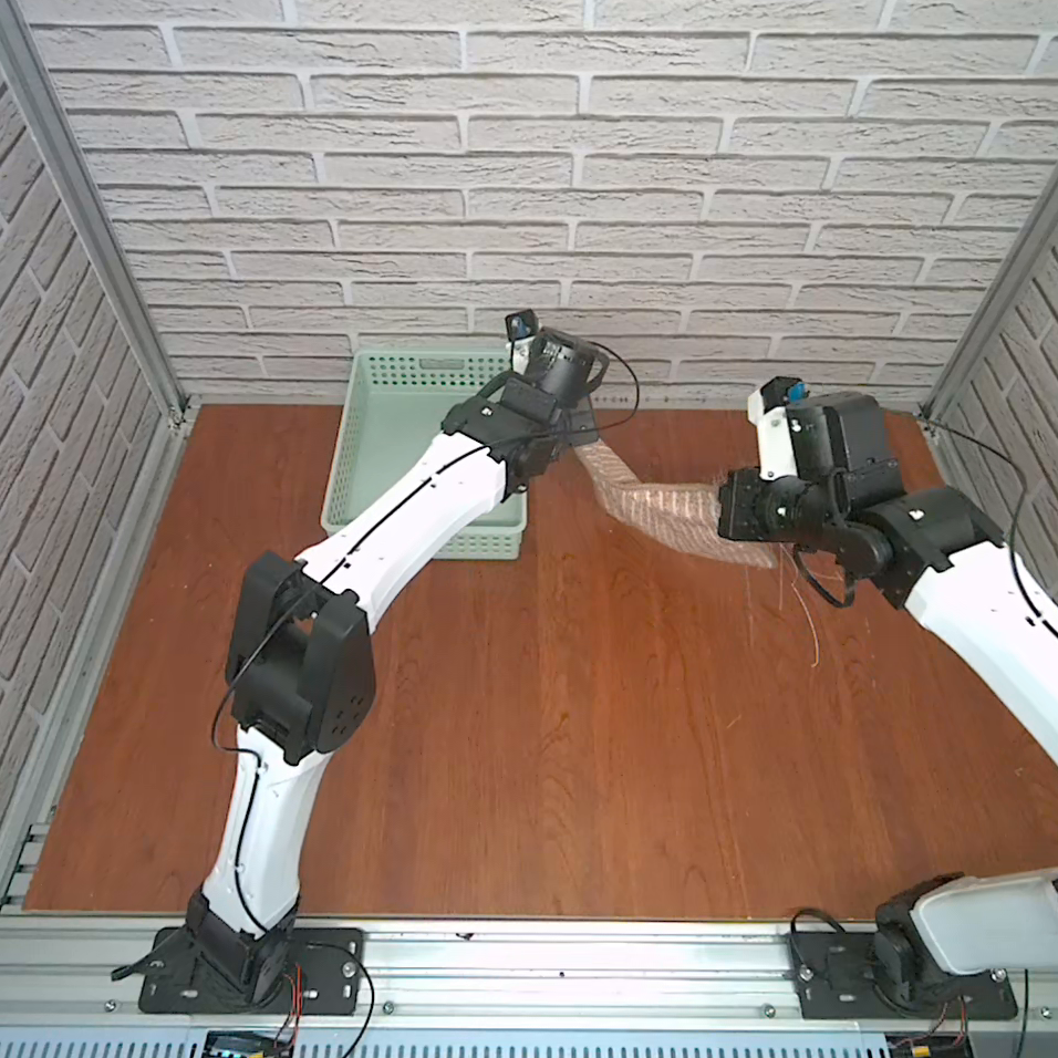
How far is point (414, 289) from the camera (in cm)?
111.3
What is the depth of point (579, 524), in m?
1.095
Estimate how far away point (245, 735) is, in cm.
58.2
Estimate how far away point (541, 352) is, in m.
0.704
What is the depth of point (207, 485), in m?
1.137
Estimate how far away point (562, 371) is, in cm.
70.3
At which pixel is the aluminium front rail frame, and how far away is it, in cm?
(615, 1002), 75.2 cm
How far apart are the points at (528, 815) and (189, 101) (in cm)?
87.8
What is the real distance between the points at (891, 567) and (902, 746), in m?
0.475
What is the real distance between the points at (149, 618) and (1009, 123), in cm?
118.7
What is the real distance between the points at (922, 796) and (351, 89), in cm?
100.6
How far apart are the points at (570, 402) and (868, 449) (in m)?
0.256
